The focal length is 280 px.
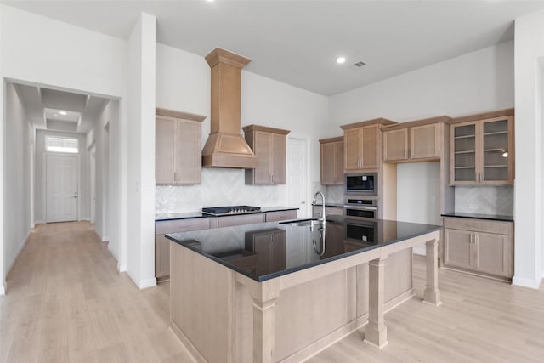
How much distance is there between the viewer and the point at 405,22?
3.60 metres

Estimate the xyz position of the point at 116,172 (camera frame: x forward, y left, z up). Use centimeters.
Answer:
(466, 257, 14)

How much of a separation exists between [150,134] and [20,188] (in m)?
3.34

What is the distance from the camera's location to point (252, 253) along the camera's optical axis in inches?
68.3

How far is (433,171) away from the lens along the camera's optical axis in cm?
475

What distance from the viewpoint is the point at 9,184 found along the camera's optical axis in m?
3.88

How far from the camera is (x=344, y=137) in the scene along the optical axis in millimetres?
5395

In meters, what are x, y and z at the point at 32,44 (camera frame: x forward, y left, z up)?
(3.35, 2.86, 1.63)

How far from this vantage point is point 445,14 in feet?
11.2

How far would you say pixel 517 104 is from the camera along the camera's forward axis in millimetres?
3533

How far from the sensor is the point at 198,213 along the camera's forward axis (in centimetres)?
427

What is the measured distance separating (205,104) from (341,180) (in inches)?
121

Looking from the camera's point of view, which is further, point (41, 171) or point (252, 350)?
point (41, 171)

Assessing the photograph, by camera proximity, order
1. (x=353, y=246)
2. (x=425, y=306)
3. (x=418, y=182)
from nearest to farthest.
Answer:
(x=353, y=246) < (x=425, y=306) < (x=418, y=182)

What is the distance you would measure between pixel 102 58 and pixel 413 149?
4755mm

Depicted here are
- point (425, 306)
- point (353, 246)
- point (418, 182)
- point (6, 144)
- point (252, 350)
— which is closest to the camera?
point (252, 350)

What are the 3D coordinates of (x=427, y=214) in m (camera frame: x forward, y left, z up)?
(4.83, -2.68, -0.57)

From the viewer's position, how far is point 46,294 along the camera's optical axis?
3.15 metres

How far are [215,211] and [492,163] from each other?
4.02 m

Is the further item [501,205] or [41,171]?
[41,171]

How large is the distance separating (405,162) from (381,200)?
75 cm

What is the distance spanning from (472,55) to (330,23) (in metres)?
2.49

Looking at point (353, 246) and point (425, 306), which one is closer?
point (353, 246)
